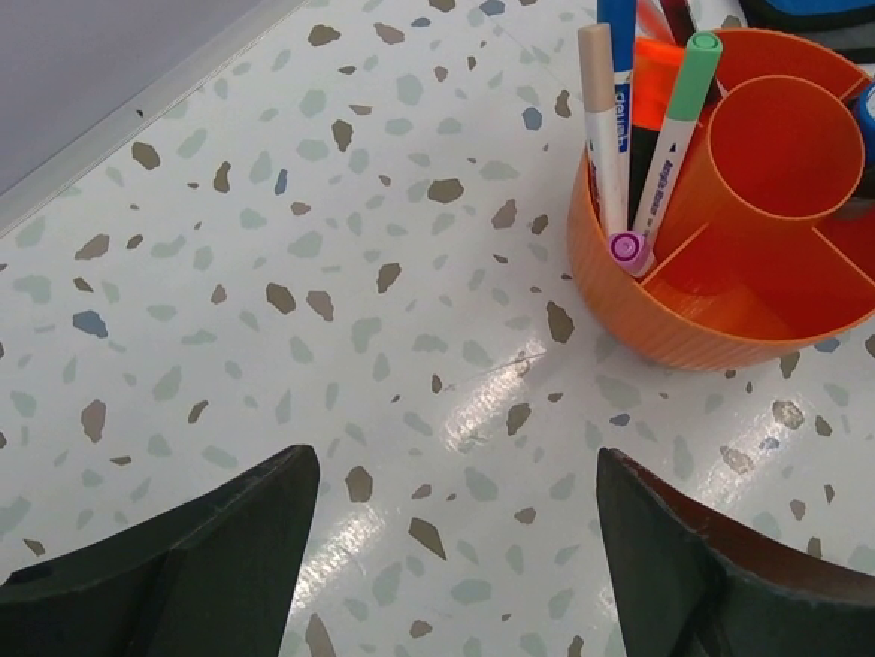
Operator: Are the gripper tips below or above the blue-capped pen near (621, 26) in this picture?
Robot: Below.
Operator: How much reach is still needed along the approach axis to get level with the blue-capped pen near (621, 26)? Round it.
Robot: Approx. 7 inches.
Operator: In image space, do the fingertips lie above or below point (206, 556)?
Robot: Above.
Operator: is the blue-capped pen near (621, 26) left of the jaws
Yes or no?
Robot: No
